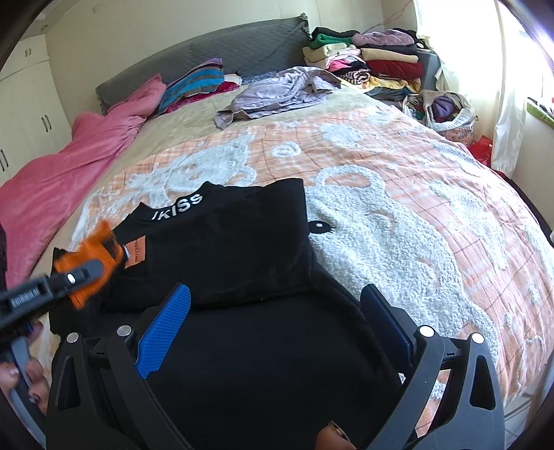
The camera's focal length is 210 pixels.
The orange-and-white bedspread at (398, 215) — depth? Roughly is fine. 24 centimeters
Can you tell me which is farther away, the spot at (423, 303) or the spot at (353, 180)? the spot at (353, 180)
Need the closer of the spot at (243, 186) and the spot at (207, 279) to the camera. the spot at (207, 279)
Which is closer: the spot at (244, 406), the spot at (450, 201)? the spot at (244, 406)
